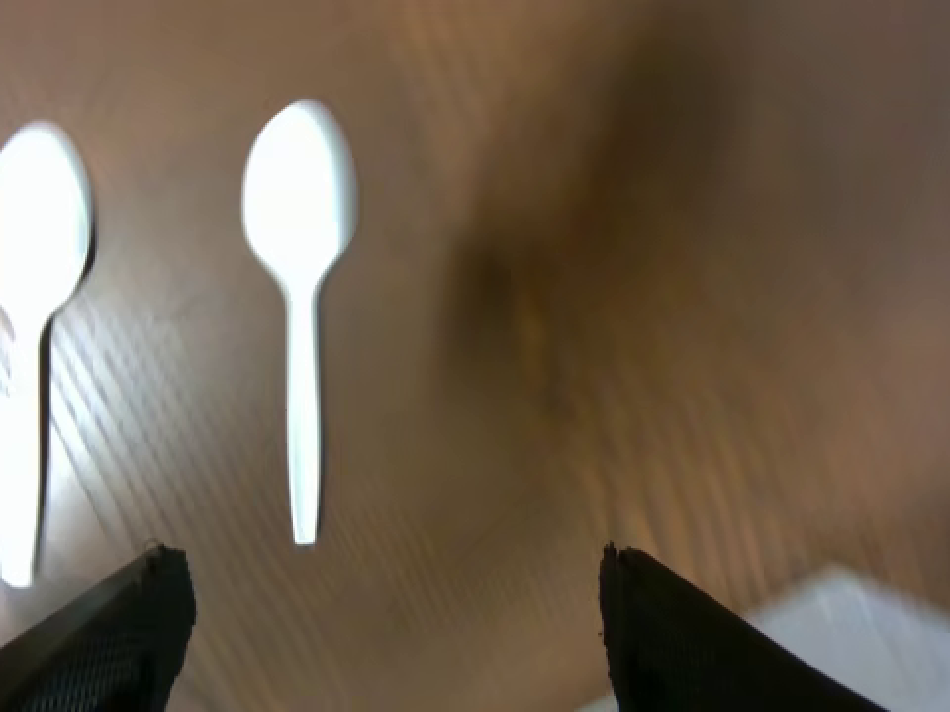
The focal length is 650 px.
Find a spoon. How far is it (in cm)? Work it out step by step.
Location: (297, 175)
Endpoints: (298, 101), (298, 542)
Size in pixels = 542 - 101 = 441 px
Physical size ~ 17.3 cm
Depth = focal length * physical size / size in pixels = 650 * 17.3 / 441 = 25.5 cm
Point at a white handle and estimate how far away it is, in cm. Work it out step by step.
Location: (301, 303)
Endpoints: (303, 293), (303, 542)
Size in pixels = 542 - 293 = 249 px
Physical size ~ 10.2 cm
Depth = focal length * physical size / size in pixels = 650 * 10.2 / 249 = 26.6 cm
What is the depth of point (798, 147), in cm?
27.2
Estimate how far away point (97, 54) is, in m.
0.224
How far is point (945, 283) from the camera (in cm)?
29.4
